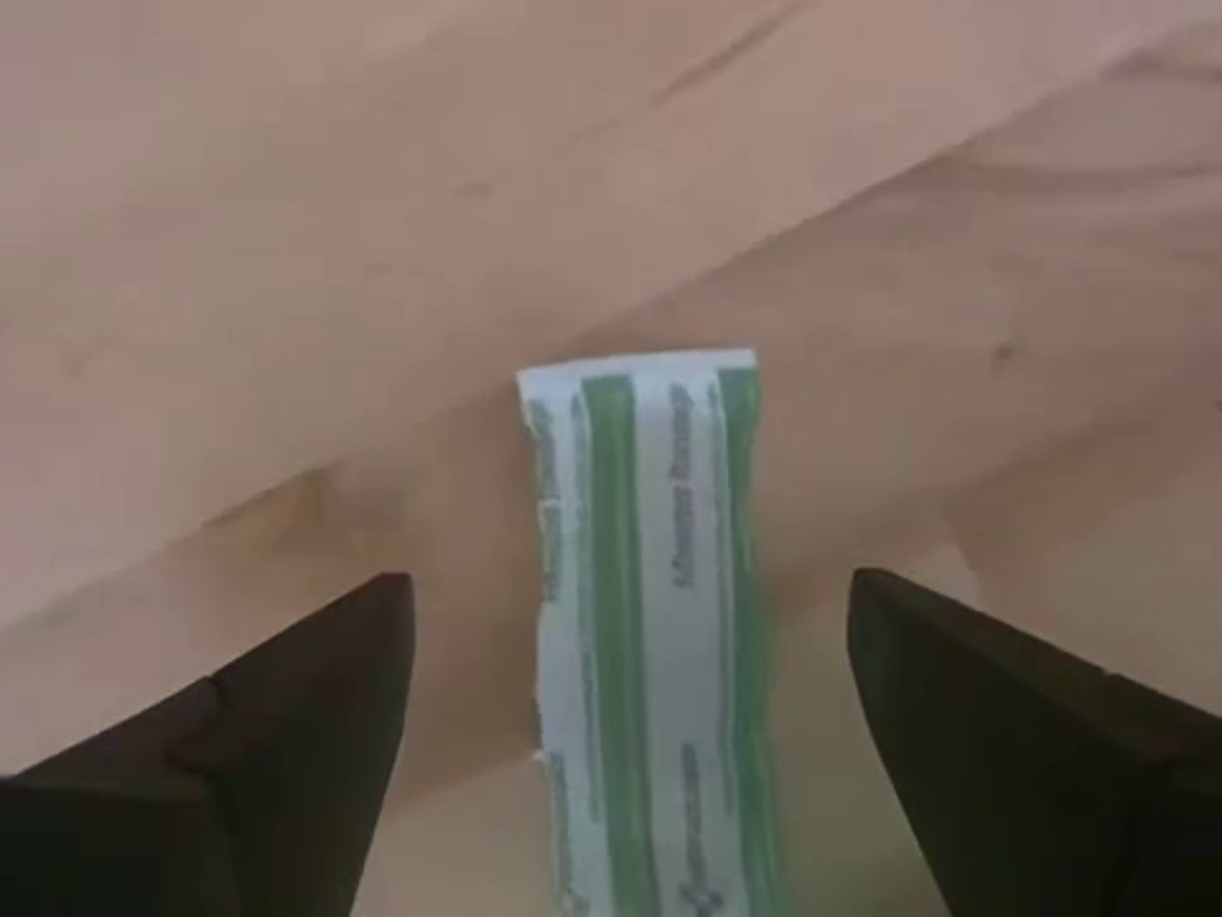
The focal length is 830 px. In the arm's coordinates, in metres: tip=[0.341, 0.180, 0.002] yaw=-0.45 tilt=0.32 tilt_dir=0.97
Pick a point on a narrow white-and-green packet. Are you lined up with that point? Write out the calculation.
Narrow white-and-green packet: at (650, 612)
Going straight down, the gripper lands at: (633, 587)
Gap right in the image ≈ 0.002 m
Gap up in the image ≈ -0.004 m
Image right, in the arm's axes = (cos(yaw), sin(yaw)) = (cos(-0.45), sin(-0.45)) = (0.900, -0.435)
Image up, in the arm's axes = (-sin(yaw), cos(yaw)) = (0.435, 0.900)
Move = gap right · image right + gap up · image up = 0.002 · (0.900, -0.435) + (-0.004) · (0.435, 0.900) = (0.000, -0.004) m
Goal = tip + move = (0.341, 0.180) + (0.000, -0.004) = (0.341, 0.176) m
Length of the move = √(0.000² + (-0.004)²) = 0.004 m
Lined up (within 0.02 m)? 0.004 < 0.02, so yes
